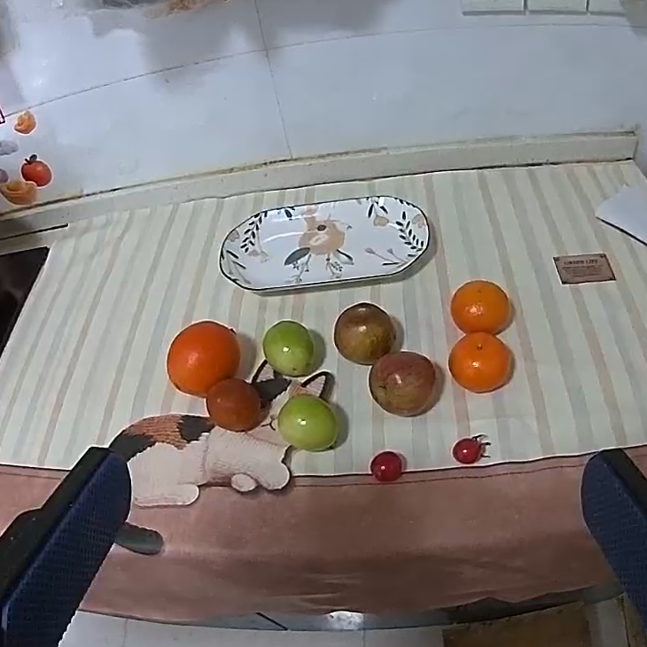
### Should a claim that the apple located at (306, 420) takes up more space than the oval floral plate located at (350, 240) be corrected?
yes

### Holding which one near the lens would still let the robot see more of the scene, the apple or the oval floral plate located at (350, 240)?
the apple

